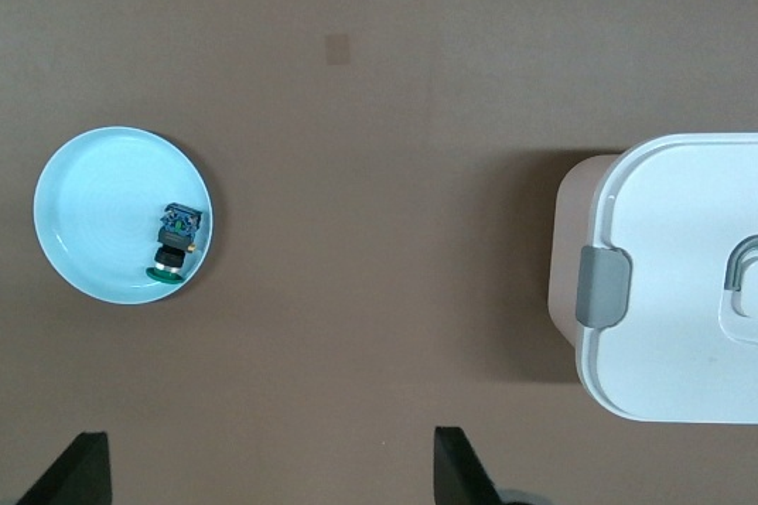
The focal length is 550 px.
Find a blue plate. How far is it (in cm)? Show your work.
Location: (94, 225)
Endpoints: (33, 216), (212, 216)
Size in the image = 212 - 33 = 179 px
True size ≈ 18.6 cm
Distance from the camera = focal length · true size / size in the image = 550 · 18.6 / 179 = 57.2 cm
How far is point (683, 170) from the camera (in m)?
0.414
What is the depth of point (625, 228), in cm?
42.4
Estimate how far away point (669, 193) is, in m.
0.418
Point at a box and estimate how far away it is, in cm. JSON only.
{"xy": [680, 296], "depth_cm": 43.4}
